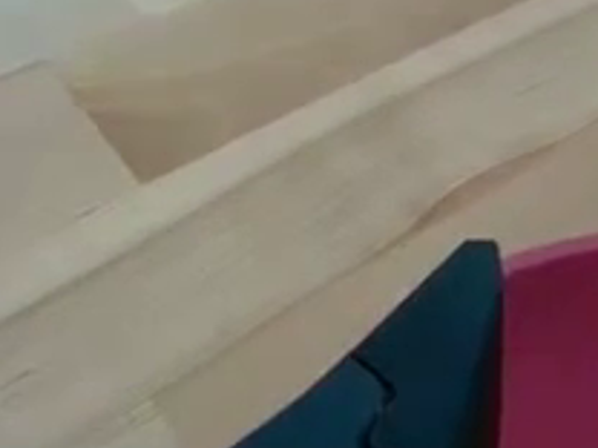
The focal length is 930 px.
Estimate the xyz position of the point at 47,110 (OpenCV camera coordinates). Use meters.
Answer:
(-0.061, -0.029, 0.240)

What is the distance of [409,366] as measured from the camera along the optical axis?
7.4 cm

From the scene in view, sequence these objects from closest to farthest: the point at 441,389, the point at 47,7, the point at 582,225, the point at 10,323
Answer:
the point at 441,389 < the point at 10,323 < the point at 582,225 < the point at 47,7

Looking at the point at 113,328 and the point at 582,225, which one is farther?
the point at 582,225

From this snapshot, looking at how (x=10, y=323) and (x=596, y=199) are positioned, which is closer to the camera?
(x=10, y=323)

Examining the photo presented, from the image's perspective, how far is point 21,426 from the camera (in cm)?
19.8

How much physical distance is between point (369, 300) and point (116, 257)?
0.190 feet

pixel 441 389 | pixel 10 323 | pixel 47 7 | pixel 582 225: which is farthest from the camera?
pixel 47 7

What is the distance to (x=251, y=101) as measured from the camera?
24.8 centimetres

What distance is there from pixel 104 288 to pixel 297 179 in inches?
2.07

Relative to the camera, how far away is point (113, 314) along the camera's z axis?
0.696ft

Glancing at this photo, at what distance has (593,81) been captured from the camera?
0.870ft

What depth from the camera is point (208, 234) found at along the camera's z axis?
225 mm

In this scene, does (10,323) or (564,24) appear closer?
(10,323)

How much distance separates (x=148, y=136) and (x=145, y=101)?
0.43 inches

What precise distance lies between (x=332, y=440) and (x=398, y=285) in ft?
0.525

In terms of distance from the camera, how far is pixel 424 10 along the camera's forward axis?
0.274 metres

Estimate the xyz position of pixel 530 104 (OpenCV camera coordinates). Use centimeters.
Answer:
(6.6, -3.4, 25.7)

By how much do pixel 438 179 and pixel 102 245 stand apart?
0.084 metres

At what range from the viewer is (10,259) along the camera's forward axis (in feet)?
0.713

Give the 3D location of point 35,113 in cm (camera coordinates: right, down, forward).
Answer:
(-6.3, -2.8, 23.9)

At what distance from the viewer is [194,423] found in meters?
0.201

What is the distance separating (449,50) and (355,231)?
0.070 m
